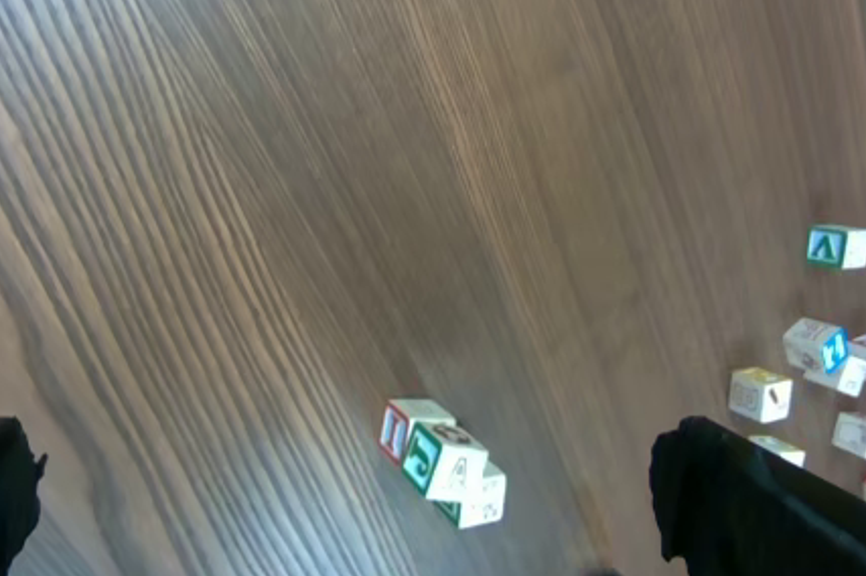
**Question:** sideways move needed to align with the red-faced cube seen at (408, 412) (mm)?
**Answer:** Measured sideways from the fingers, the position of the red-faced cube seen at (408, 412) is 31mm right.

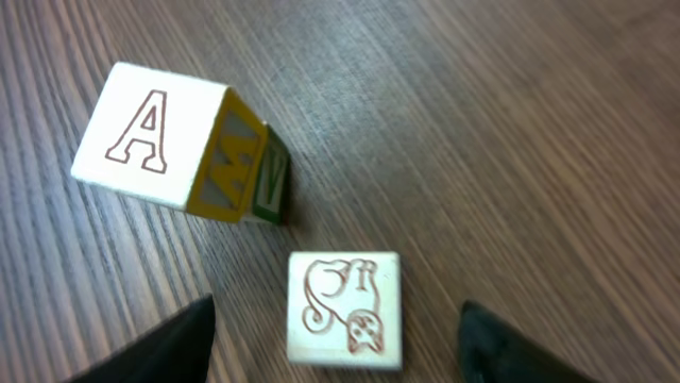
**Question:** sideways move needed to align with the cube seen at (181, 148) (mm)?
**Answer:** Measured sideways from the fingers, the position of the cube seen at (181, 148) is 33mm left.

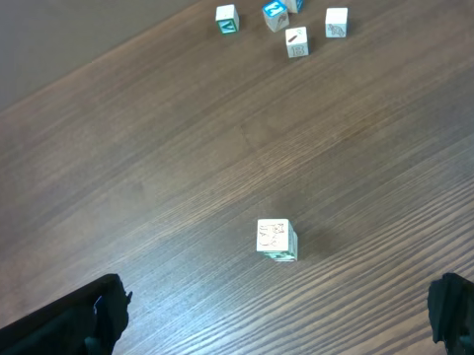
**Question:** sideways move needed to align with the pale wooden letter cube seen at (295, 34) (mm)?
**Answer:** Measured sideways from the fingers, the position of the pale wooden letter cube seen at (295, 34) is 20mm right.

